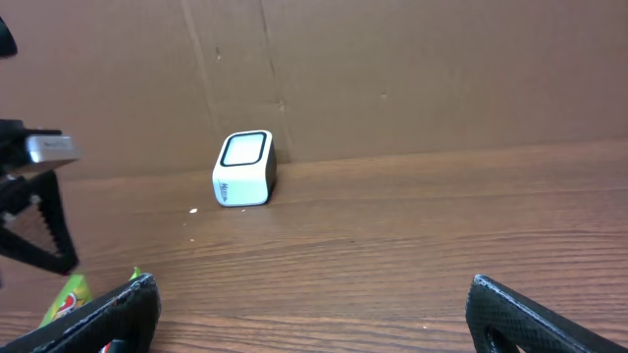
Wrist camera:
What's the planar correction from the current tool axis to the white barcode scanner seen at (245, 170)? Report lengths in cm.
The gripper should go 10.5cm to the left and 13.0cm down.

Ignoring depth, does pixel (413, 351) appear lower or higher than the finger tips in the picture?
Pixel (413, 351) is lower in the picture.

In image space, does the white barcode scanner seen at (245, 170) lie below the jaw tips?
No.

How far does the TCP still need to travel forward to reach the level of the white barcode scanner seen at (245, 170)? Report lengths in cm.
38.7cm.

